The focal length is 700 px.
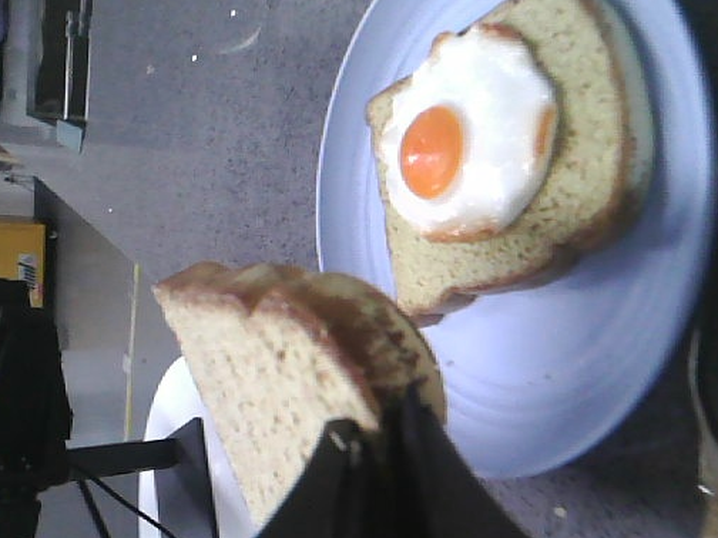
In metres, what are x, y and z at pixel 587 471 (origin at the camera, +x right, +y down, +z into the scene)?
(0.085, 0.076, 0.260)

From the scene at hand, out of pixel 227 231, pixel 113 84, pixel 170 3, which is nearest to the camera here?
pixel 227 231

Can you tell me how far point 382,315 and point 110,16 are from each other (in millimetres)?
854

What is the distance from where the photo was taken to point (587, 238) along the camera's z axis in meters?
0.240

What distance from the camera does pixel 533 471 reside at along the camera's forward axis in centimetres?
24.9

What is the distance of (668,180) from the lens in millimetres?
235

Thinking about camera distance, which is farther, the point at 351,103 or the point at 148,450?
the point at 148,450

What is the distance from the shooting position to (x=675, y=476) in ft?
0.757

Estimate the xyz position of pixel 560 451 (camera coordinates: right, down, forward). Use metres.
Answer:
(0.071, 0.064, 0.245)

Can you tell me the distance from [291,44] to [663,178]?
0.293 m

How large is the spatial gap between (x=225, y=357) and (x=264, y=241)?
34.2 centimetres

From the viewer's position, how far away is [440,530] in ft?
0.256

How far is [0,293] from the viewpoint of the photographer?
40.5cm

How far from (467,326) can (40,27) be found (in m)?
1.232

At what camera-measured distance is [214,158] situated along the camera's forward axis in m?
0.569

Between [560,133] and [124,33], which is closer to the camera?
[560,133]

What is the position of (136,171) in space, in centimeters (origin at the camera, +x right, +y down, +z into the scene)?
(-23.7, -10.4, 75.4)

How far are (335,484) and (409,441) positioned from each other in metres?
0.014

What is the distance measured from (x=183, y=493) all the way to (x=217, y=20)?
2.236 ft

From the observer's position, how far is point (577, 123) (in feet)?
0.796

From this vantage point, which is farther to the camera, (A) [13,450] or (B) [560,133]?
(A) [13,450]

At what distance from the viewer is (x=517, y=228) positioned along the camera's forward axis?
0.260 meters

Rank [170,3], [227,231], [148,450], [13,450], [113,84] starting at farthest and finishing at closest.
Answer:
[148,450], [113,84], [170,3], [227,231], [13,450]
